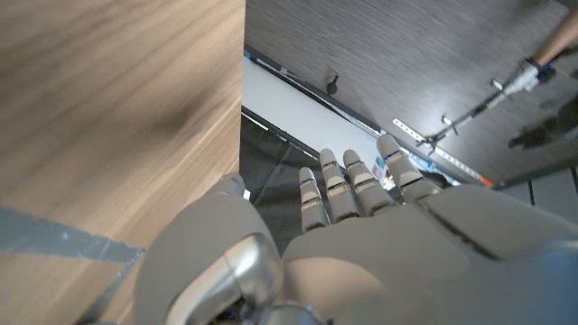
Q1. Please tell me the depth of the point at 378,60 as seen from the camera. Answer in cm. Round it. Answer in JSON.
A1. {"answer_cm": 128}

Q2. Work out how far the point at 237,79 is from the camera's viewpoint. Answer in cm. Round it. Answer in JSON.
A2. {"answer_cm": 25}

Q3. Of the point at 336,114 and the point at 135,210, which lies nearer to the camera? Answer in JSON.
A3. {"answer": "point at 135,210"}

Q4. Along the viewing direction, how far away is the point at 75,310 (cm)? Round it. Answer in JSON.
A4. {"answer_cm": 18}

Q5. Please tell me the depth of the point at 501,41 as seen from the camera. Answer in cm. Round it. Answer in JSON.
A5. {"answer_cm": 104}

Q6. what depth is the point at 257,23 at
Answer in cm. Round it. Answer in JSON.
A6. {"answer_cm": 138}

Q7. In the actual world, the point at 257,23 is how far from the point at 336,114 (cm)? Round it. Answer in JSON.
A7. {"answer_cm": 80}

